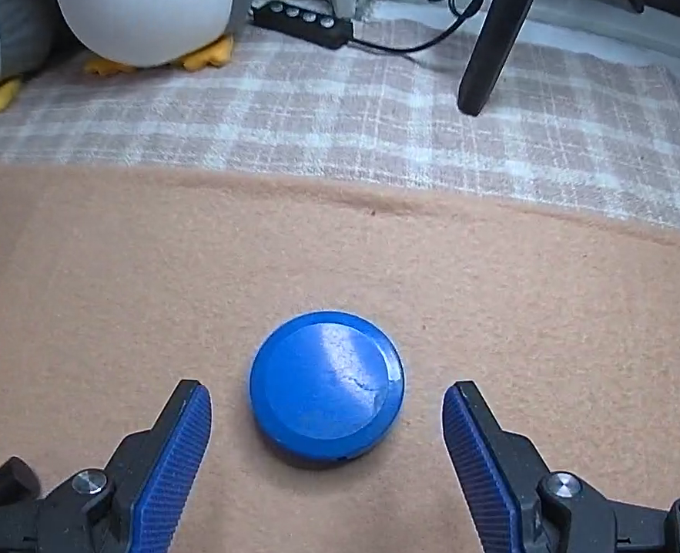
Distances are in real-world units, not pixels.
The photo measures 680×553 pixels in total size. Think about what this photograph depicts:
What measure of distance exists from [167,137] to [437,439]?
191 millimetres

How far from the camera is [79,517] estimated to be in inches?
2.47

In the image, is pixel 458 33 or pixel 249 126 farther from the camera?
pixel 458 33

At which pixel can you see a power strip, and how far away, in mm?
[300, 20], 262 mm

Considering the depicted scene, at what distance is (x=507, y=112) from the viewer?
0.23m

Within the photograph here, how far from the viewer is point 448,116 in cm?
22.6

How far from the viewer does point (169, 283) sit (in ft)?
0.59

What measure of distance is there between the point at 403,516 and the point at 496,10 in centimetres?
21.6

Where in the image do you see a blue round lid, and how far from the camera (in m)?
(326, 387), 0.145 m

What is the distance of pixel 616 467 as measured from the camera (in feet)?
0.45

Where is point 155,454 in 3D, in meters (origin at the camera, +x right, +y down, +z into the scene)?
(-0.036, 0.035, 0.084)

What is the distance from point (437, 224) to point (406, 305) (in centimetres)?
3.9

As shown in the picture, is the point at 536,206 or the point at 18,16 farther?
the point at 18,16

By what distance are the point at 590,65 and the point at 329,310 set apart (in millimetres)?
235

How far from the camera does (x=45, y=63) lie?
0.28 meters

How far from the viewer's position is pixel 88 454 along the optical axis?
14.6cm

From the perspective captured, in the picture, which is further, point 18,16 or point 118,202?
point 18,16

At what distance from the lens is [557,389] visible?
0.15 metres

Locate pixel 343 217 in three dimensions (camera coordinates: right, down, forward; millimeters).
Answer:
(2, -24, 194)

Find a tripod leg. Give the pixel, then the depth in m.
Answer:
(507,15), 0.191 m
